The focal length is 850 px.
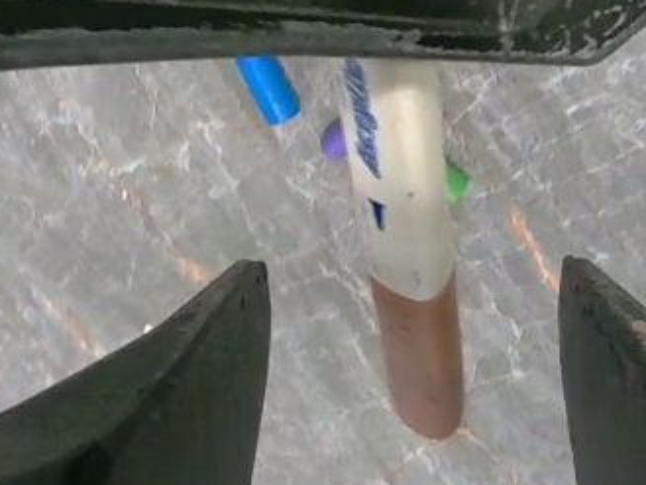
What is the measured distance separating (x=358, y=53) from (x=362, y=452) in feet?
1.31

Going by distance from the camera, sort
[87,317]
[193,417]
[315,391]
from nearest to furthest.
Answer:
[193,417] → [315,391] → [87,317]

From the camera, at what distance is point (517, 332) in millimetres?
380

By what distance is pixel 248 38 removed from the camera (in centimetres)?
8.0

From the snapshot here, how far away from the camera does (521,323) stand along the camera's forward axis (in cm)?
37.5

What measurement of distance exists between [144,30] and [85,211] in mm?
375

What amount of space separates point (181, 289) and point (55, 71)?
123 mm

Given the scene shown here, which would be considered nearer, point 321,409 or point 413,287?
point 413,287

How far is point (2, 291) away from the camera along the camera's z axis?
1.628 feet

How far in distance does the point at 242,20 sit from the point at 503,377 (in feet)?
1.12

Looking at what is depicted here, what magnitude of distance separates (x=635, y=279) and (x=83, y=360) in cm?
31.4

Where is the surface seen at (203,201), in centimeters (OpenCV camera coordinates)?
(-5.4, -2.0, 40.5)

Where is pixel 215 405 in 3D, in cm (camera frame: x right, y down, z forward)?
(-1.3, 2.0, 11.3)

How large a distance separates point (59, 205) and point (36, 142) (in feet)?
0.12

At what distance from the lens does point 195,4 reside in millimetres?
79

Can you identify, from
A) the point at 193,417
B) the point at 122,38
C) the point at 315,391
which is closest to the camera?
the point at 122,38

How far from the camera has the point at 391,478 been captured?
0.47 meters

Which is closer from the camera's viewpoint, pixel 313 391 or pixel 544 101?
pixel 544 101

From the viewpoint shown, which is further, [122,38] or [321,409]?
[321,409]

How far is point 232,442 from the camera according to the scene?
0.405 feet

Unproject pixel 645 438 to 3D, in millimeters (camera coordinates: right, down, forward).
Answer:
(35, 21, 91)

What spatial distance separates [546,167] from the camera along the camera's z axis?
0.33 meters

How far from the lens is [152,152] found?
0.40 metres
